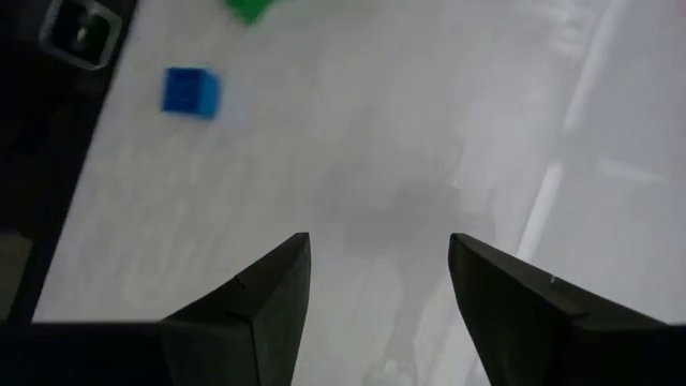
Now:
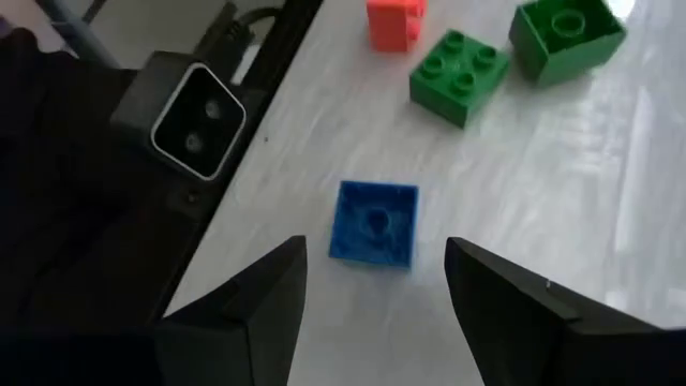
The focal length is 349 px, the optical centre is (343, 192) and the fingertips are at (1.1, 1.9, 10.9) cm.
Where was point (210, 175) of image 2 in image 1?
[96, 64]
